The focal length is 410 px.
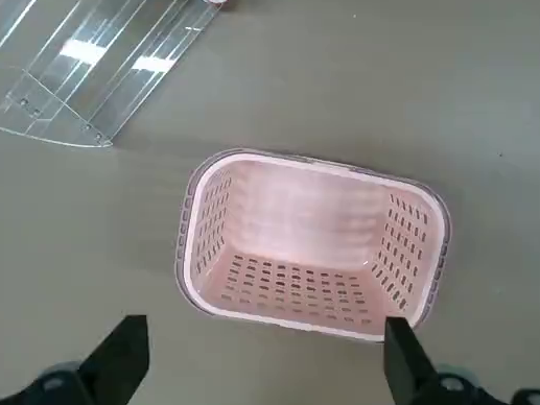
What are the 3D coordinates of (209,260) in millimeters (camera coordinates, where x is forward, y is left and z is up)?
(538, 79, -75)

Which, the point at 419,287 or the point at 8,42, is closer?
the point at 419,287

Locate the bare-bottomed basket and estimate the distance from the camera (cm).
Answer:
[289,322], 48.2 cm

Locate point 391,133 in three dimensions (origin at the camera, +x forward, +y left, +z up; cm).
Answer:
(59.5, -18.1, 10.4)

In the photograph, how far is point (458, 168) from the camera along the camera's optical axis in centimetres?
60.3

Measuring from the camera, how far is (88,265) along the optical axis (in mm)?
652

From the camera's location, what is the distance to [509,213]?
0.616 meters

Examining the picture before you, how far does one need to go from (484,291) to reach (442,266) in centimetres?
25.4

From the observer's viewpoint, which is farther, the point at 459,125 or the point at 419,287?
the point at 459,125

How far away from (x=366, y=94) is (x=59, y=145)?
461 mm

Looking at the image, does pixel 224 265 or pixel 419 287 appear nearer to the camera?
pixel 419 287

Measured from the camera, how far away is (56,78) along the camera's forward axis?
23.20 inches

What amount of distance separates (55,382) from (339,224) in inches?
21.36

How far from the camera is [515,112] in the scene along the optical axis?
1.911ft

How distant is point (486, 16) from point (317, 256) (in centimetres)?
43.0

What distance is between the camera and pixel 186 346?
2.222ft

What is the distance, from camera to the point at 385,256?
0.582m

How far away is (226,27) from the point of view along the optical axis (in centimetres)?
57.0
